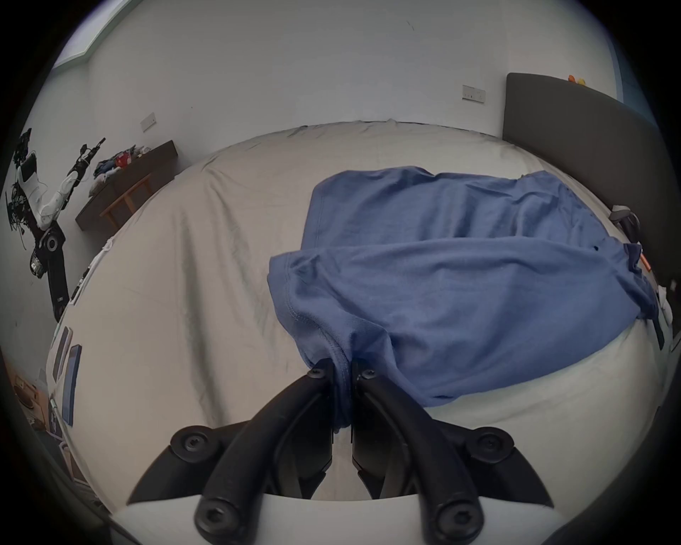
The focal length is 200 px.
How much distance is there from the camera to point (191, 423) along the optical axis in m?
0.10

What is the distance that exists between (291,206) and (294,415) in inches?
10.87

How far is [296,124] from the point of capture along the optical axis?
0.95 meters

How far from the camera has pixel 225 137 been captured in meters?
0.96

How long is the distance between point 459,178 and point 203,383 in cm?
43.7

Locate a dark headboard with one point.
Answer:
(589, 147)

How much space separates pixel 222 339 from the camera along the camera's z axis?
0.475 feet

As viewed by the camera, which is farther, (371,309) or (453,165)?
(453,165)

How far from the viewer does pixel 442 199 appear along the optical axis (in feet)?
0.79

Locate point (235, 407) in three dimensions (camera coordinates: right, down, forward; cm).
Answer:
(-7.4, 9.3, 10.8)

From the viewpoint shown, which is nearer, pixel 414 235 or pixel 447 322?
pixel 447 322

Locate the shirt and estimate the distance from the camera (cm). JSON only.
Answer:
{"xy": [461, 287], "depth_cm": 14.9}

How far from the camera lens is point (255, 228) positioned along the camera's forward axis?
25.3 centimetres

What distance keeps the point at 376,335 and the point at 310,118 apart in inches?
49.03

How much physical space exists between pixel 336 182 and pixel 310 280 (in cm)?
18.4

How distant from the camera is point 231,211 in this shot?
0.30 m

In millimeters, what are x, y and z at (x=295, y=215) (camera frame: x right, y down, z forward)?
(-61, -78, 262)

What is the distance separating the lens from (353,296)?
15.7 centimetres

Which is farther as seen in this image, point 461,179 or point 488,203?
point 461,179
